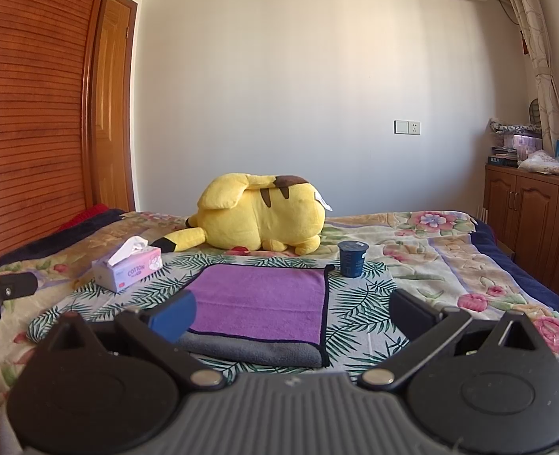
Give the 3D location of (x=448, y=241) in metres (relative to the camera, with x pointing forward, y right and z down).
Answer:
(0.811, 0.532, 0.047)

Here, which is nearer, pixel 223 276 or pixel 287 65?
pixel 223 276

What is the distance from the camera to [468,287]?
0.537 metres

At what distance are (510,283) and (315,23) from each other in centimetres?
172.2

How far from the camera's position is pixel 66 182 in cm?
83.3

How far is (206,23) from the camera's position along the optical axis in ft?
5.181

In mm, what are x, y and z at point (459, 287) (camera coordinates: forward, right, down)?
(544, 392, 133)

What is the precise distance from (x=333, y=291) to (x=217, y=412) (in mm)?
516

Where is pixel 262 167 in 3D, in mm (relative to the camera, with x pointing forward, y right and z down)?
(1794, -105, -371)

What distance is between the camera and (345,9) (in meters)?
1.418

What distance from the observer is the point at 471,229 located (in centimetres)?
86.0

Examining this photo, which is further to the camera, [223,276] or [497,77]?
[497,77]

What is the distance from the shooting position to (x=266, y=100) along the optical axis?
1.672 meters

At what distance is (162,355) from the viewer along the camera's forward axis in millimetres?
65

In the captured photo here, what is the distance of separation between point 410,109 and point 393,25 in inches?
22.48

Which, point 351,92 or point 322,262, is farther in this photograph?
point 351,92

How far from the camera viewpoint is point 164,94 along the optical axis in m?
1.758

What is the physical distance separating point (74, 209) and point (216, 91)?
3.920 feet

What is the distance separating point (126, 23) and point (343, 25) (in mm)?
1540

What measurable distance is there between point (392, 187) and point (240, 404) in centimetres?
179.2

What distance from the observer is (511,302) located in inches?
17.44

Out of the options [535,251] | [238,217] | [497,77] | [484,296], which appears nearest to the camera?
[484,296]

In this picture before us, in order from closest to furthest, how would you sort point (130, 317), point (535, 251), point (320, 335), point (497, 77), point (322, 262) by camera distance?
1. point (130, 317)
2. point (320, 335)
3. point (322, 262)
4. point (535, 251)
5. point (497, 77)
